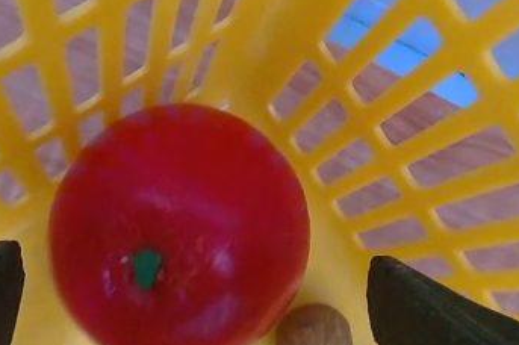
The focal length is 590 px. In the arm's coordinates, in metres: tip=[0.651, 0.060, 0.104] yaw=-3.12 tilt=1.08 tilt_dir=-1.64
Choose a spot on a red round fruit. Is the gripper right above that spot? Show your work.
Red round fruit: pixel (180, 224)
Where the gripper would land: (192, 264)
Gap right in the image ≈ -0.004 m
Gap up in the image ≈ 0.009 m
Image right, in the arm's axes = (cos(yaw), sin(yaw)) = (cos(-3.12), sin(-3.12)) = (-1.000, -0.022)
Image up, in the arm's axes = (-sin(yaw), cos(yaw)) = (0.022, -1.000)
Move = gap right × image right + gap up × image up = -0.004 × (-1.000, -0.022) + 0.009 × (0.022, -1.000) = (0.004, -0.009) m
Goal = tip + move = (0.651, 0.060) + (0.004, -0.009) = (0.655, 0.051) m
Length of the move = √(0.004² + (-0.009)²) = 0.010 m
Lined up (within 0.02 m)? 0.010 < 0.02, so yes
